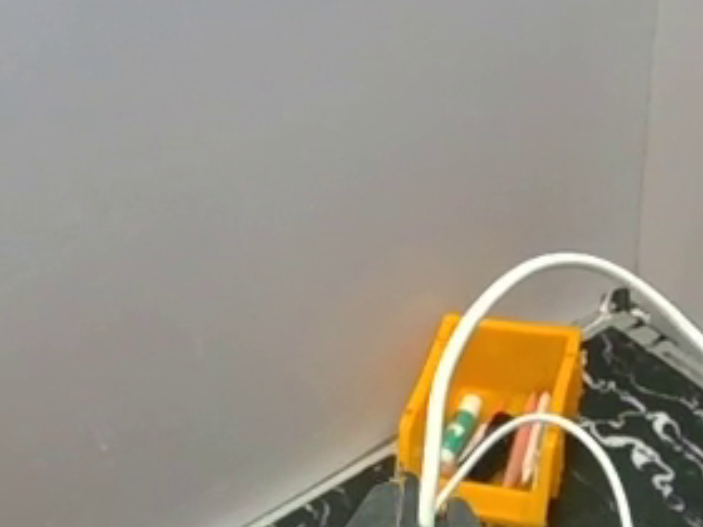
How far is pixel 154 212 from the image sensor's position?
728mm

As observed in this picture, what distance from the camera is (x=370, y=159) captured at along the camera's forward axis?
0.81 metres

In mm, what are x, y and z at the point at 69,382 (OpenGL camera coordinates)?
(-189, -82, -746)

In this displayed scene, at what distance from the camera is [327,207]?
2.645 feet

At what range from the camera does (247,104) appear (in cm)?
73.0

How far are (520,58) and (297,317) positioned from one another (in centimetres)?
26.2

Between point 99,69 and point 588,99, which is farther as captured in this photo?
point 588,99

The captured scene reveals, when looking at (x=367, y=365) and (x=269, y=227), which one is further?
(x=367, y=365)

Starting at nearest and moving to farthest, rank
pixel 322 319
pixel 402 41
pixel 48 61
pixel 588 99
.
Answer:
pixel 48 61
pixel 402 41
pixel 322 319
pixel 588 99

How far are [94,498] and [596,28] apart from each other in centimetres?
53.0

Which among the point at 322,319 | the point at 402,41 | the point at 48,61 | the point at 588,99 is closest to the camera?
the point at 48,61

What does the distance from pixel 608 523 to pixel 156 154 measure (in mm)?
438

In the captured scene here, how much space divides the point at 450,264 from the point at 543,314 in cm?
14.7

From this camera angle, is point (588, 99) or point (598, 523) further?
point (588, 99)

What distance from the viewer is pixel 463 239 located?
2.943 ft

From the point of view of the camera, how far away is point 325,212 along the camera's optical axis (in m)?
0.81

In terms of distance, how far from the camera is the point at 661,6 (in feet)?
2.90

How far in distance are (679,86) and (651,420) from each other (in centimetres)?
28.1

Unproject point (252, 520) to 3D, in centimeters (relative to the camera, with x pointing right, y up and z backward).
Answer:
(-7.9, -21.0, -87.6)

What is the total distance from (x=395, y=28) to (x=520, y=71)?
0.13m

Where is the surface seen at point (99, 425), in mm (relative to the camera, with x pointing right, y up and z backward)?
(-176, -115, -775)

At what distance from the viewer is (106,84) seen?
0.67 metres

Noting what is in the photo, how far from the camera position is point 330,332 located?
0.86 meters
